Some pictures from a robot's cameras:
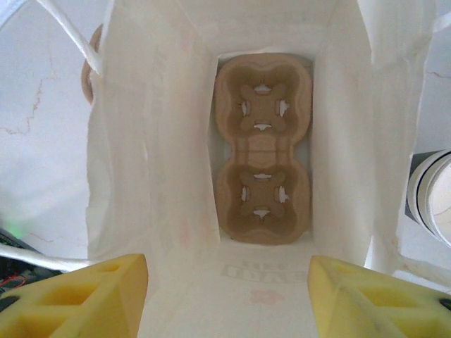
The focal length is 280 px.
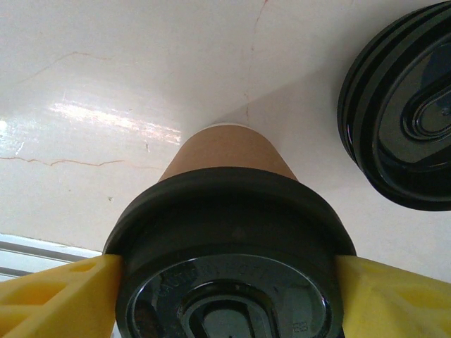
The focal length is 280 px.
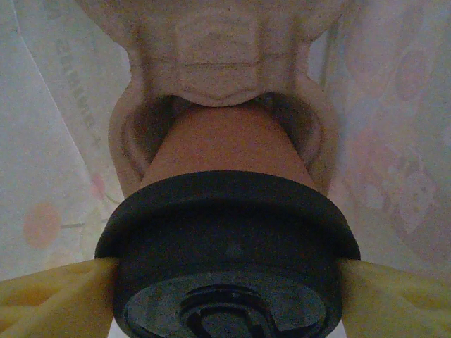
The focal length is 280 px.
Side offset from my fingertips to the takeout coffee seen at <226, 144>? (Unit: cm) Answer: 0.1 cm to the left
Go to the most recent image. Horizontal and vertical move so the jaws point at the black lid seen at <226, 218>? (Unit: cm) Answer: 0.1 cm to the left, 2.8 cm up
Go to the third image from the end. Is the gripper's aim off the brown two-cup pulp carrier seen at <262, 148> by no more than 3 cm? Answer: Nope
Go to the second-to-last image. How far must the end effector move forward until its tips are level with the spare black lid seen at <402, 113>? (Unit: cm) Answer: Approximately 6.1 cm
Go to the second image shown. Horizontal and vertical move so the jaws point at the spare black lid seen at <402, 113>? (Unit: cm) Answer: 8.3 cm to the right, 3.7 cm up
